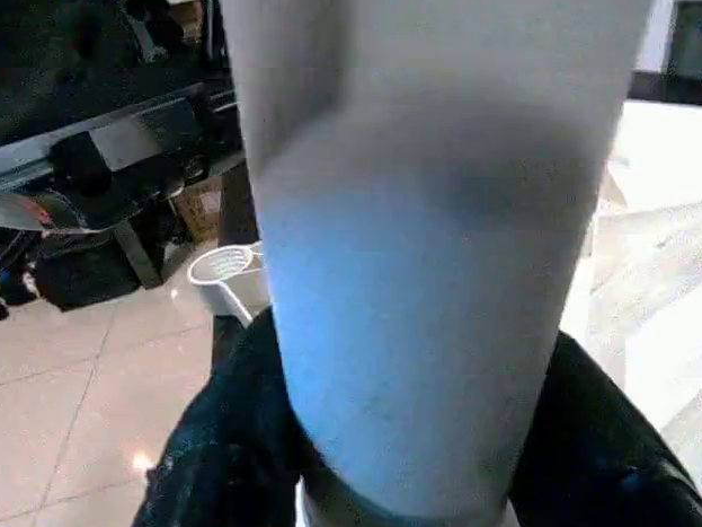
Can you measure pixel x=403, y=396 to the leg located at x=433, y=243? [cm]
Approximately 2.3 centimeters
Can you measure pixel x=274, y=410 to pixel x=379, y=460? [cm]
Approximately 1.8 centimeters
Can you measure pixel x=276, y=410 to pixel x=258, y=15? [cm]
Approximately 5.3 centimeters
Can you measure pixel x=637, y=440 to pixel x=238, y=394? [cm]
Approximately 5.8 centimeters
